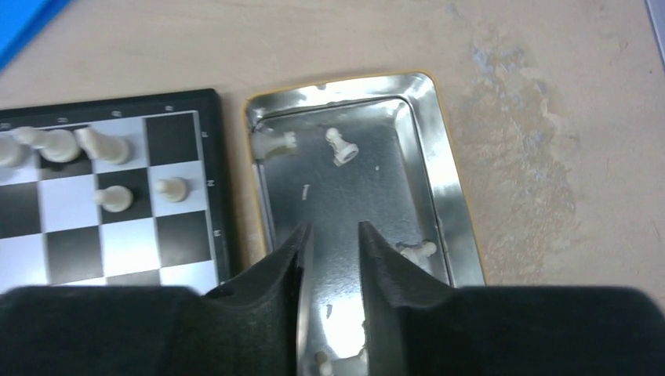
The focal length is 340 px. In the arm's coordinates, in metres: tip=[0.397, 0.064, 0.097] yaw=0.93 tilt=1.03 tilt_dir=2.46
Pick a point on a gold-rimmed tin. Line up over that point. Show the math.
Gold-rimmed tin: pixel (452, 180)
Spot straight below the gripper: (328, 232)
Error right in the picture ≈ 0.074 m
Error up in the picture ≈ 0.030 m
Picture right, in the arm's axes = (cos(yaw), sin(yaw)) = (cos(0.93), sin(0.93)) = (0.598, 0.802)
Picture up, in the arm's axes = (-sin(yaw), cos(yaw)) = (-0.802, 0.598)
Move = error right × picture right + error up × picture up = 0.074 × (0.598, 0.802) + 0.030 × (-0.802, 0.598) = (0.020, 0.077) m
Goal = tip + move = (0.397, 0.064) + (0.020, 0.077) = (0.417, 0.141) m
Length of the move = √(0.020² + 0.077²) = 0.080 m
Lined up already (within 0.02 m)? 0.080 ≥ 0.02, so no
